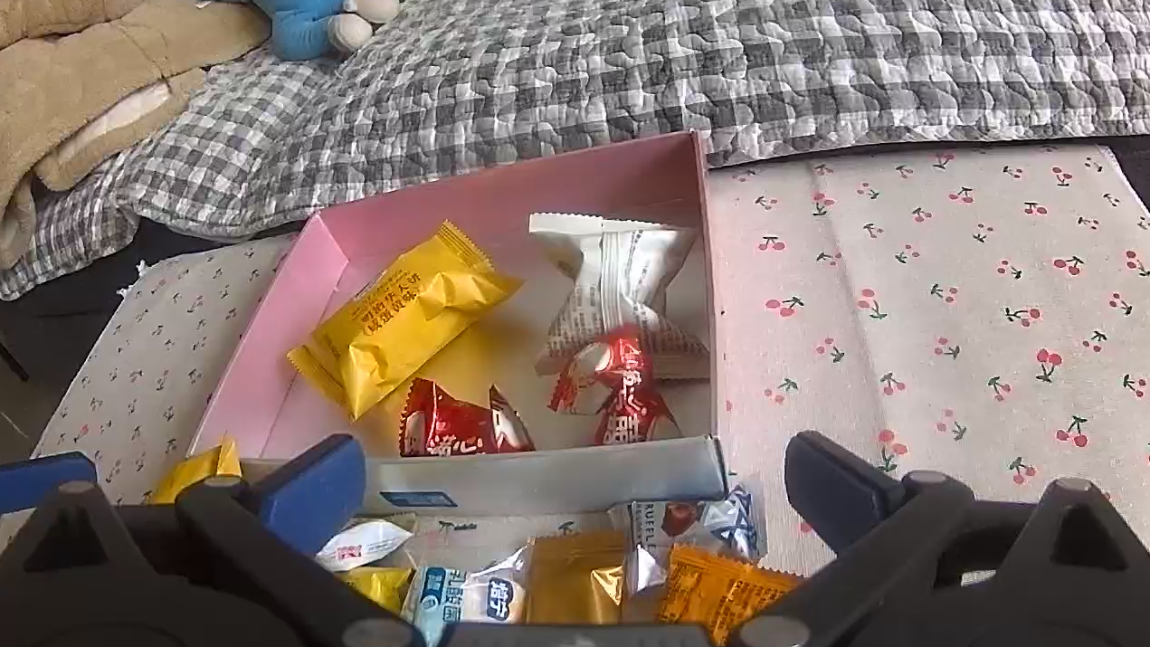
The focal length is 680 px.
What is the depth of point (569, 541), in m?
0.243
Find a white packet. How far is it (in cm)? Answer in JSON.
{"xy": [622, 267], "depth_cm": 28.6}
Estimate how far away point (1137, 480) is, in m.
0.185
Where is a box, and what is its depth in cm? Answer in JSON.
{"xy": [270, 410], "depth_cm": 34.6}
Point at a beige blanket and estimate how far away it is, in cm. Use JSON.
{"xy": [34, 5], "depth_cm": 62.9}
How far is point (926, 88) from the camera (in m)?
0.339
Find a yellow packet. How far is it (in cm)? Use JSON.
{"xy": [391, 328], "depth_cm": 31.5}
